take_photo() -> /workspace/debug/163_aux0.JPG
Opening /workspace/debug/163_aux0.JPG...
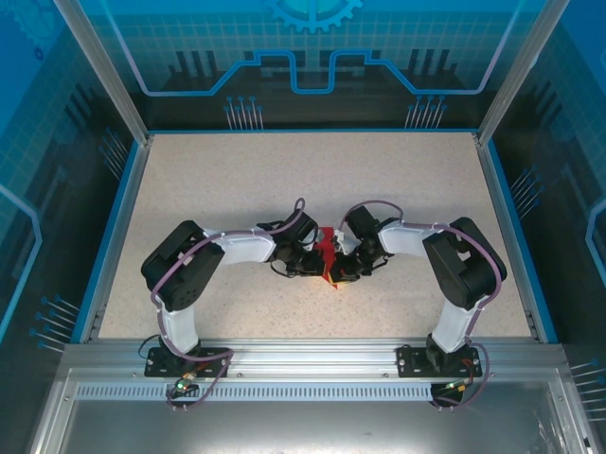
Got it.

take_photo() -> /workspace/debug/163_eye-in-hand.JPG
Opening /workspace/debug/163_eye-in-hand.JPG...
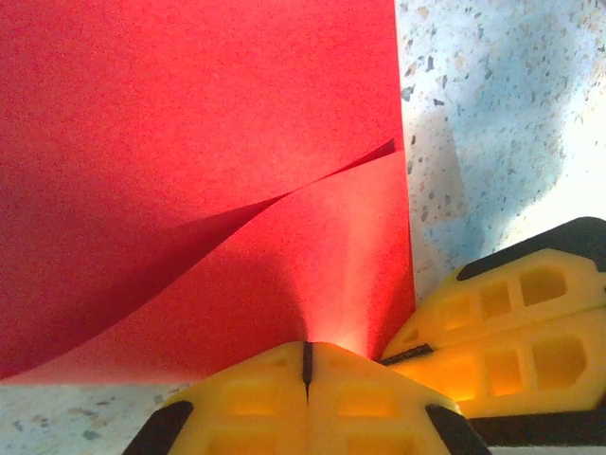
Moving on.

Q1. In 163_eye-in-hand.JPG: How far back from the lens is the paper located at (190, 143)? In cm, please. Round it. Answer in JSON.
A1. {"value_cm": 6}

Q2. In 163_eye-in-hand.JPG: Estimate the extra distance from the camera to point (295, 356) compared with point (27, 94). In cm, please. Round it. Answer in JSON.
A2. {"value_cm": 3}

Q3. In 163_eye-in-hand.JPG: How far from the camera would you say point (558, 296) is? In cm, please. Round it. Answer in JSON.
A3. {"value_cm": 9}

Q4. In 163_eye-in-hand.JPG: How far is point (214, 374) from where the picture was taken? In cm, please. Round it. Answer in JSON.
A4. {"value_cm": 7}

